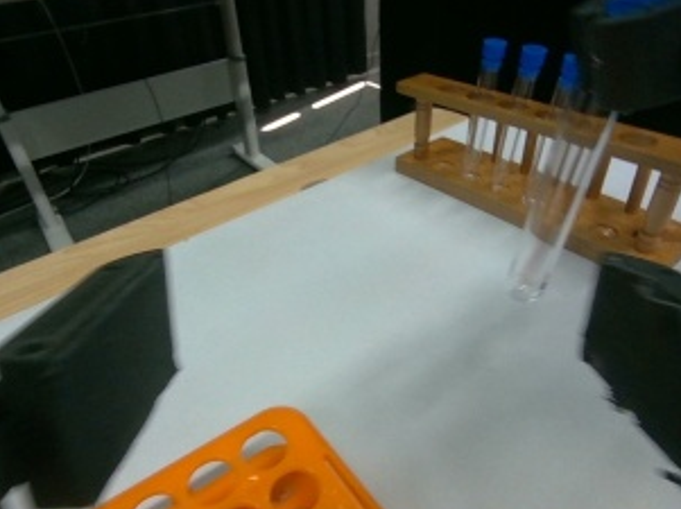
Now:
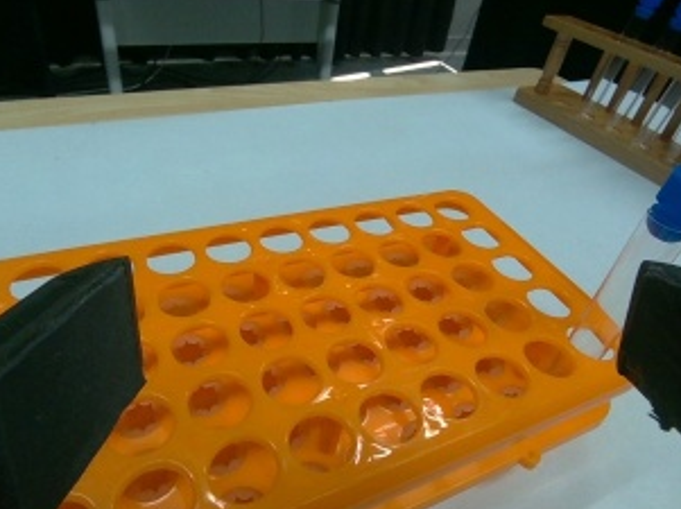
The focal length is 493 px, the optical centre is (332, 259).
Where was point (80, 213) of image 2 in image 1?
out of view
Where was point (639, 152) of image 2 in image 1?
[531, 210]
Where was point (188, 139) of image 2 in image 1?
hidden
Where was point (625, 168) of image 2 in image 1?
[521, 231]
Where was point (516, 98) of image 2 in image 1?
[398, 168]
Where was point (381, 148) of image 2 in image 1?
[242, 293]
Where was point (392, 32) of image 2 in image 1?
[311, 67]
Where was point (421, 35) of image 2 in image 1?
[340, 61]
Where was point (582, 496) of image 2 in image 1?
out of view
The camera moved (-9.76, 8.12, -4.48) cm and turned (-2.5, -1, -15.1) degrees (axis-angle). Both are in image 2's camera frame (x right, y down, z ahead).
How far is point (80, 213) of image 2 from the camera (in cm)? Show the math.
Match in image 1: out of view, so can't triangulate
Depth by eye ~ 27.9 cm
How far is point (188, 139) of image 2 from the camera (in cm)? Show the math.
Match in image 1: hidden, so can't triangulate
Depth by eye ~ 36.2 cm
